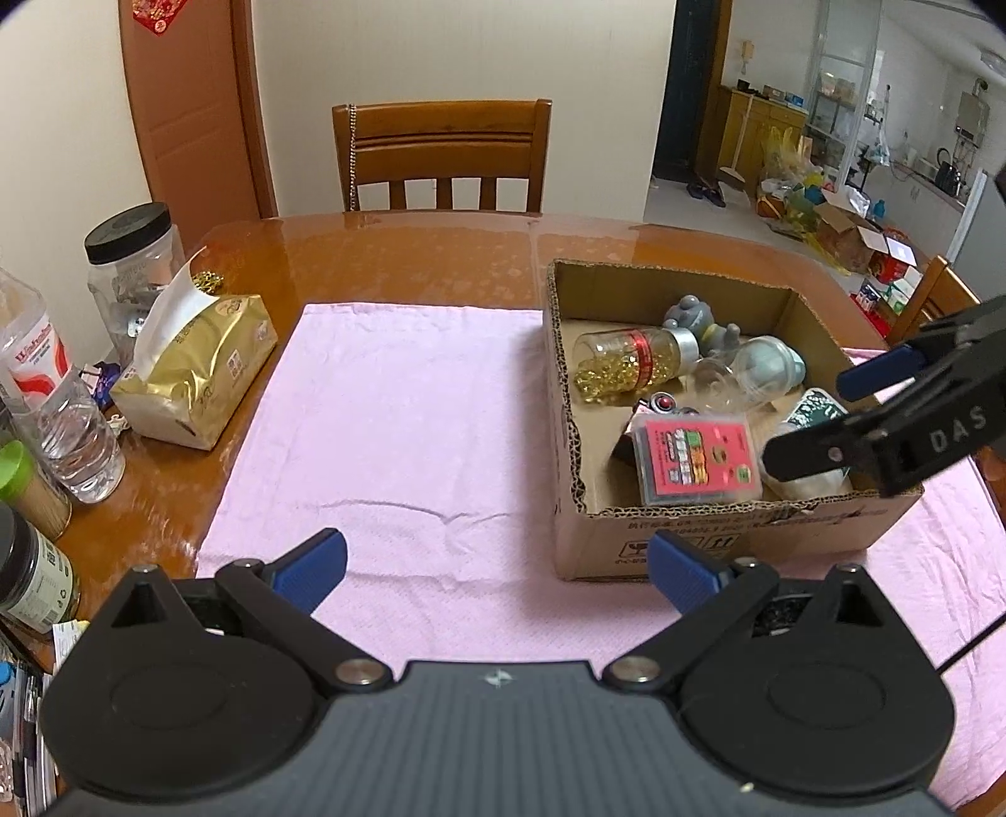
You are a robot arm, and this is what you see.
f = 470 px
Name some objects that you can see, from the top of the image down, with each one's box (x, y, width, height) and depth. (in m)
yellow wooden cabinet: [696, 86, 111, 109]; 2.810 m
wooden chair: [333, 99, 218, 114]; 0.725 m
clear plastic container: [84, 202, 102, 166]; 0.292 m
cardboard box: [544, 261, 377, 319]; 0.213 m
gold tissue pack: [111, 265, 166, 186]; 0.299 m
gray plush toy: [663, 295, 77, 64]; 0.351 m
pink cloth: [198, 304, 808, 502]; 0.330 m
clear plastic container: [573, 327, 126, 75]; 0.317 m
clear plastic container: [694, 336, 112, 79]; 0.310 m
clear plastic container: [631, 414, 131, 92]; 0.250 m

